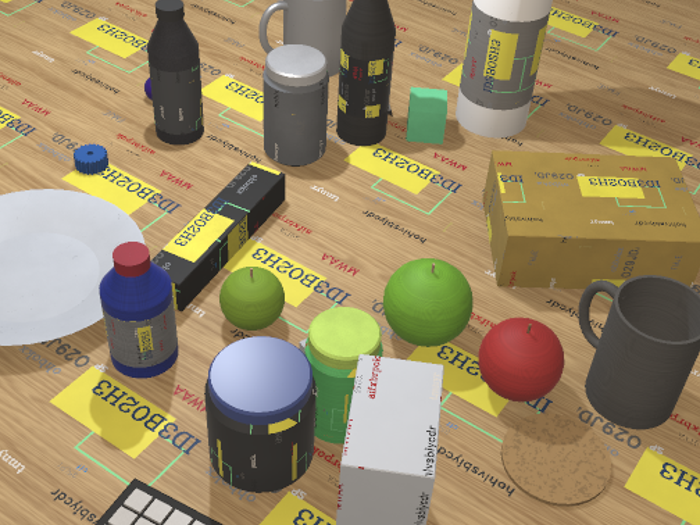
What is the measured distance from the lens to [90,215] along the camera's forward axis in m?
1.000

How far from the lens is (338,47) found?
48.29 inches

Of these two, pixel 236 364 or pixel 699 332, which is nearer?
pixel 236 364

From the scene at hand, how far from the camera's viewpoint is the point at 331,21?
3.908 feet

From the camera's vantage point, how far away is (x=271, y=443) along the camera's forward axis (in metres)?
0.735

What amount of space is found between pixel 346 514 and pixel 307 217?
446mm

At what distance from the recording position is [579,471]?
0.811 metres

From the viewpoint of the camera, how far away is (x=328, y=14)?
1182 millimetres

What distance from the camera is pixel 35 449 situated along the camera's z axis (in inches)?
31.65

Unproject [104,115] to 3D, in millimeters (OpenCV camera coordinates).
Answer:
(-292, -174, 1157)

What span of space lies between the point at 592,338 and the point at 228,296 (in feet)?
1.106

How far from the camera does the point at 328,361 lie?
2.470 ft

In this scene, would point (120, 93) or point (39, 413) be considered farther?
point (120, 93)

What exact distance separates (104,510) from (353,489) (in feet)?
0.791

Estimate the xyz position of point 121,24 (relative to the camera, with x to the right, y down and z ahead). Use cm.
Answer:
(-30.9, -32.2, 131.4)

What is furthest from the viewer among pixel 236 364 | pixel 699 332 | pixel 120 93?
pixel 120 93

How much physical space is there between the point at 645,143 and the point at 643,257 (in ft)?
0.897
